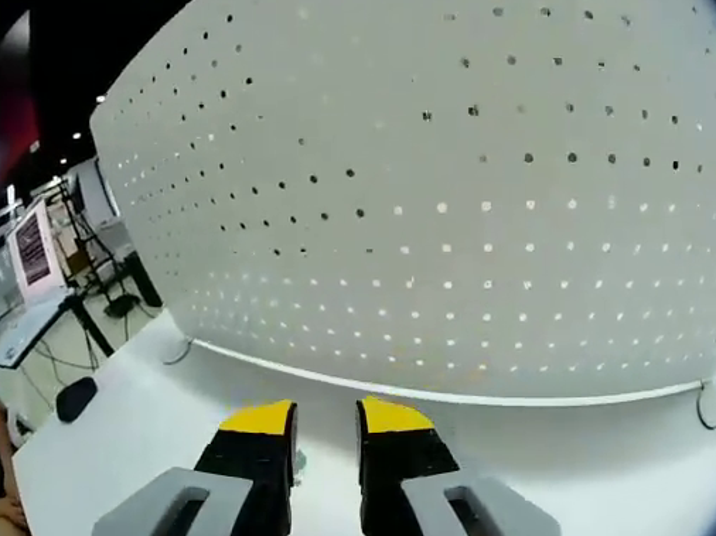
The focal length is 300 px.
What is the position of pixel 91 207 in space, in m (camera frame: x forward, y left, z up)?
(4.114, 5.293, 1.217)

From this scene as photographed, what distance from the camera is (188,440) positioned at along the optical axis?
24.1 centimetres

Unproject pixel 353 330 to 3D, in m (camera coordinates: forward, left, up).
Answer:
(0.242, 0.004, -0.051)

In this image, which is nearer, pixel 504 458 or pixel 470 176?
pixel 470 176

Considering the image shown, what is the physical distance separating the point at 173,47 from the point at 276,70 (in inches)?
4.37

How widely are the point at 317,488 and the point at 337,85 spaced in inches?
11.13

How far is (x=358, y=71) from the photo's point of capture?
0.443 feet

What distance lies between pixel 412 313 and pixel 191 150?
0.712 feet

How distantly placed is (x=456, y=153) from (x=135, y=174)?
32.0 cm

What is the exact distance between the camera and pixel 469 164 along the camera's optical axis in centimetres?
14.3

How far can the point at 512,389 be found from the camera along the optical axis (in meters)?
0.211

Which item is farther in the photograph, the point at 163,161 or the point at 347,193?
the point at 163,161

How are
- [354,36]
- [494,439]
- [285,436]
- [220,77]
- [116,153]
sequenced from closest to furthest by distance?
[285,436]
[354,36]
[220,77]
[494,439]
[116,153]

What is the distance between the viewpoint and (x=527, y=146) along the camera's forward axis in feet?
0.410

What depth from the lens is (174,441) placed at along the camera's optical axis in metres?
0.239

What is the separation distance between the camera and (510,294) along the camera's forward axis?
17.2 centimetres

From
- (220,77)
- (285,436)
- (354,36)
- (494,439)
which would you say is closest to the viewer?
(285,436)

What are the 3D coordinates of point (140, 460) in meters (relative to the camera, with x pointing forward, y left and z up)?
(0.211, 0.230, -0.216)

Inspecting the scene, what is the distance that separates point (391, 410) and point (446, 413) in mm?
171

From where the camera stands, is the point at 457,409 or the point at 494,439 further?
the point at 457,409

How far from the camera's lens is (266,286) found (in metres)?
0.255

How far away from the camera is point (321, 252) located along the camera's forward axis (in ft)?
0.692

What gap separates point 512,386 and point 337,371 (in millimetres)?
166
